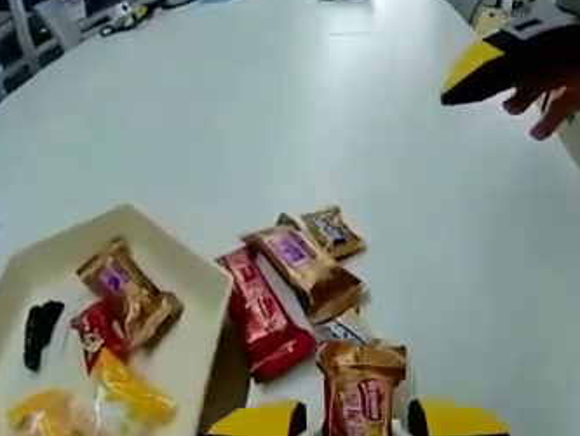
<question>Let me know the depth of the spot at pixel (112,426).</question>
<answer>141 mm.</answer>
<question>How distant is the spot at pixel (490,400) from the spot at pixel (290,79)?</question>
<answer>Looks like 410 mm.</answer>
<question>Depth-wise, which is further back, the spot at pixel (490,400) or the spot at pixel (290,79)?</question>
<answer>the spot at pixel (290,79)</answer>
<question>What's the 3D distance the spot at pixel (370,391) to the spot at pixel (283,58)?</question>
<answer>I get 487 mm.</answer>
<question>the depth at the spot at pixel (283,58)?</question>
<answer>Somewhere near 506 mm.</answer>
